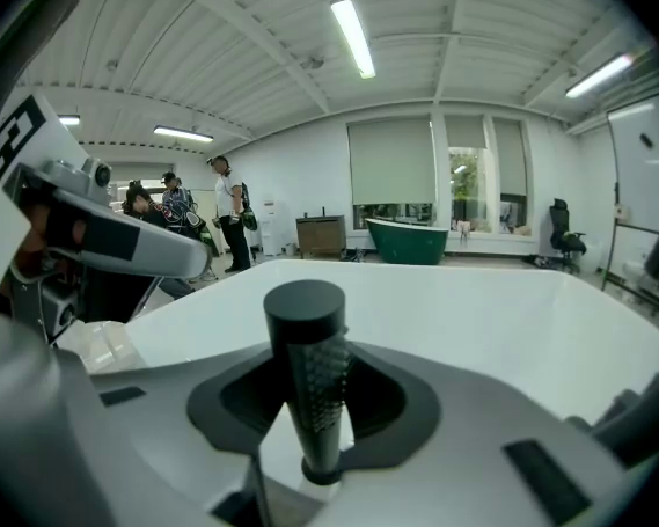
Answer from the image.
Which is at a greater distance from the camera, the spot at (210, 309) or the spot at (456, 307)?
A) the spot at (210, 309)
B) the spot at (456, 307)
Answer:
B
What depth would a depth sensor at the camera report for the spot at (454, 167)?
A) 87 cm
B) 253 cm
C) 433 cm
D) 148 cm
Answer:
B
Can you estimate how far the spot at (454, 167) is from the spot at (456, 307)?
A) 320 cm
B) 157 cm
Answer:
A
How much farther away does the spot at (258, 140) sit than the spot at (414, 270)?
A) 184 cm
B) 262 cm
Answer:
B
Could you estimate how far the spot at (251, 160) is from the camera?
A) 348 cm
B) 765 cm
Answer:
A
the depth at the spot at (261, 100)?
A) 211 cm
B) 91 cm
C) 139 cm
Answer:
A
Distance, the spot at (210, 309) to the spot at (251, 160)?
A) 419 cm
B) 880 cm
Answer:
A
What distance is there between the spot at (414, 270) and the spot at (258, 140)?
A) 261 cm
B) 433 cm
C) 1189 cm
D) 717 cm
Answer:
B
